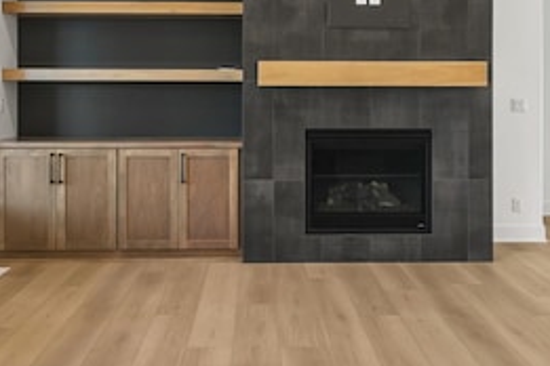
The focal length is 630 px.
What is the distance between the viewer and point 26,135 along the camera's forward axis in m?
5.24

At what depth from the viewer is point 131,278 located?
4383 mm

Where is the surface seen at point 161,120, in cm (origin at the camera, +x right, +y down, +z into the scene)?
(-97, -55, 532)

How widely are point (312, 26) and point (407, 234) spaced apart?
1699 millimetres

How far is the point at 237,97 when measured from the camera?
5.34 m

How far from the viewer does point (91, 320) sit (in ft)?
11.8

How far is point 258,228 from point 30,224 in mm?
1701

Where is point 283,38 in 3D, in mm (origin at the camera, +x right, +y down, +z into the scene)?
(59, -1074, 4550)

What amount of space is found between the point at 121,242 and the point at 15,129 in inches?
55.0

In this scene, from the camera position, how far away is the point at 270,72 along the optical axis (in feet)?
14.9

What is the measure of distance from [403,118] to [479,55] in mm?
729

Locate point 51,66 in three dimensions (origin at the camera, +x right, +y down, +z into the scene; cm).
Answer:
(-188, -100, 521)

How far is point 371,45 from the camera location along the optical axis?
459 cm

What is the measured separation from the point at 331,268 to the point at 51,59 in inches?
113

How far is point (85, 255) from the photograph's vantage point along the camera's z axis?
4.88 m

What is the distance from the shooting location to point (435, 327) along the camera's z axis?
11.6 ft

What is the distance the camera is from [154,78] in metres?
4.83

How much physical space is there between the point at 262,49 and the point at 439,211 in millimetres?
1785
